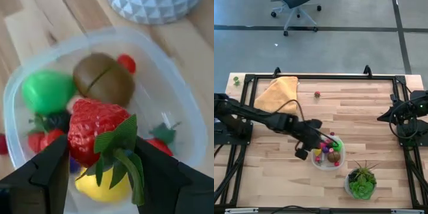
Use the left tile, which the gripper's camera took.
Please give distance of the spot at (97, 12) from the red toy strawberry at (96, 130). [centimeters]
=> about 24.4cm
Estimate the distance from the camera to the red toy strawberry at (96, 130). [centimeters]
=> about 8.8cm
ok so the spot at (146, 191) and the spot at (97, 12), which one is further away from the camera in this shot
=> the spot at (97, 12)
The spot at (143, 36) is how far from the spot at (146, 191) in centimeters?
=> about 22.9cm
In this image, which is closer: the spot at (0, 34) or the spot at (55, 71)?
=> the spot at (55, 71)
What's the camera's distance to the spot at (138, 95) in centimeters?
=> about 24.6cm
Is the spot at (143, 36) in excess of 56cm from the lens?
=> no
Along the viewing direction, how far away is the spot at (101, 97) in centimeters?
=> about 20.0cm
